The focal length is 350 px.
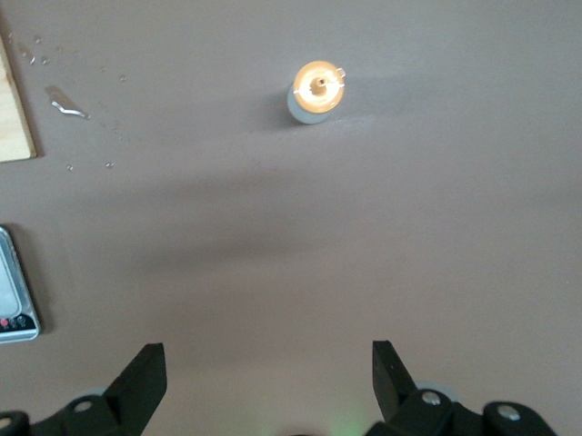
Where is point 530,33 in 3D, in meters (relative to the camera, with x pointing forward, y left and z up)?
(0.499, -0.340, 0.267)

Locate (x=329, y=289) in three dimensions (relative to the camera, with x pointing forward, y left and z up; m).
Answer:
(0.600, -0.062, -0.119)

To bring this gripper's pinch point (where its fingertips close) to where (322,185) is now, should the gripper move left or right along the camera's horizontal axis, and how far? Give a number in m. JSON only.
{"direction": "right", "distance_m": 0.057}

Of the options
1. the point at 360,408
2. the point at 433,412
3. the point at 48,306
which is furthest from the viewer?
the point at 360,408

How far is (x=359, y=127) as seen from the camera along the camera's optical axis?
1.747 feet

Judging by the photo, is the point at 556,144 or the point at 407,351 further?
the point at 407,351

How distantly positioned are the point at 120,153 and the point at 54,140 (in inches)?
4.03

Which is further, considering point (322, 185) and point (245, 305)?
point (245, 305)

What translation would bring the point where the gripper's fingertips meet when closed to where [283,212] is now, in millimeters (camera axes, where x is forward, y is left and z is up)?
(402, 5, 71)

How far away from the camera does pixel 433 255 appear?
58.5 centimetres

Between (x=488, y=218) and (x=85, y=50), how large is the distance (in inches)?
26.27

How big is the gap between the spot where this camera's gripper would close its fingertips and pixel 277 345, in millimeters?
491

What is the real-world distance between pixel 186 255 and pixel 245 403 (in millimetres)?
308

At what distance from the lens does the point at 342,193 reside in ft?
1.831

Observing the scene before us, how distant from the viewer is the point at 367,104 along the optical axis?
524 millimetres

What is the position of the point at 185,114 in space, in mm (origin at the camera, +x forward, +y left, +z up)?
(527, 161, 157)

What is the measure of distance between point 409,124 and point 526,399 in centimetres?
56.3

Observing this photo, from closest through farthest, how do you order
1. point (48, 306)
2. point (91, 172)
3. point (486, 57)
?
point (486, 57)
point (91, 172)
point (48, 306)

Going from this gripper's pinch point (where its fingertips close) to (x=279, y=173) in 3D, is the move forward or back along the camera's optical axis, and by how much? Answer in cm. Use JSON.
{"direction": "forward", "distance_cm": 38.6}

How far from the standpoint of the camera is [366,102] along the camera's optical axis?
0.523 meters

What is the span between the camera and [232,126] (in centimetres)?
53.2

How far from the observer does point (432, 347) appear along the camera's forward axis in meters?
0.629

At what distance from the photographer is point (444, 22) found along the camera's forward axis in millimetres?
496

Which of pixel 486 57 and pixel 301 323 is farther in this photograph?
pixel 301 323

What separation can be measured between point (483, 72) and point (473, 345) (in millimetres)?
461

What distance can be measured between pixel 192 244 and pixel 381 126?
1.161ft

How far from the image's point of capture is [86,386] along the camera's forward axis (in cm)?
64.6
